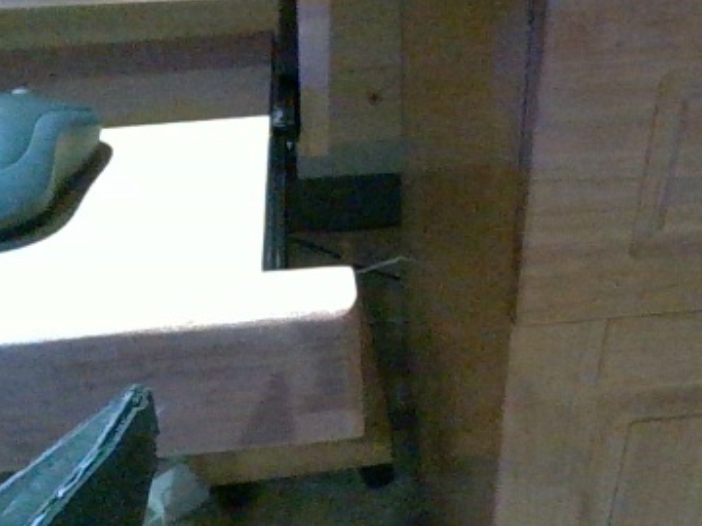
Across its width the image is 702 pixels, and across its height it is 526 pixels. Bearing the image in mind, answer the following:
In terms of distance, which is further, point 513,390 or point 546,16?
point 513,390

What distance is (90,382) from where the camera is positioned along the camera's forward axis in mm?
199

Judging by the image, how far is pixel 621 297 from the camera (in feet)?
1.46

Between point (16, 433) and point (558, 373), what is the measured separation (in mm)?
348

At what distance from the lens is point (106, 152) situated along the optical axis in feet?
1.04

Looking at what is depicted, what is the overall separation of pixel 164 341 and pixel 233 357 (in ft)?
0.06

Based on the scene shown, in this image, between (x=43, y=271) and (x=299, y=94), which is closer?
(x=43, y=271)

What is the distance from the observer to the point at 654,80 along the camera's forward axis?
14.51 inches

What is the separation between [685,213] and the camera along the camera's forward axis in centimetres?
41.3

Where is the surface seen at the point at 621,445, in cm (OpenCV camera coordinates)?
(18.4, 12.4, 51.9)

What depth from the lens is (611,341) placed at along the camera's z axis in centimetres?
46.4

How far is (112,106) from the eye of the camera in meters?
0.36

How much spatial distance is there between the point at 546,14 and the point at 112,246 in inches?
8.68

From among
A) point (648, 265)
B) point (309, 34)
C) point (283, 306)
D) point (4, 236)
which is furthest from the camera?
point (648, 265)

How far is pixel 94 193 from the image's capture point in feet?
0.95

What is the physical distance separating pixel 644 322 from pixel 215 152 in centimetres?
28.2

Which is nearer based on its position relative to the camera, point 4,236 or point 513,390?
point 4,236

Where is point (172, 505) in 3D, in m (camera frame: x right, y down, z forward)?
(-0.215, 0.295, 0.965)

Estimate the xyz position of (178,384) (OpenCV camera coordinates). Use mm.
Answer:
(-44, 31, 201)

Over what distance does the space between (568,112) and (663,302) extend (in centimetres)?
14.4

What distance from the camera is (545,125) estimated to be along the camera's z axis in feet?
1.25

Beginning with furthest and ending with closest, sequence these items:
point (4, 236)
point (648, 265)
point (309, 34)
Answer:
point (648, 265), point (309, 34), point (4, 236)

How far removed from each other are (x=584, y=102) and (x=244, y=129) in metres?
0.17
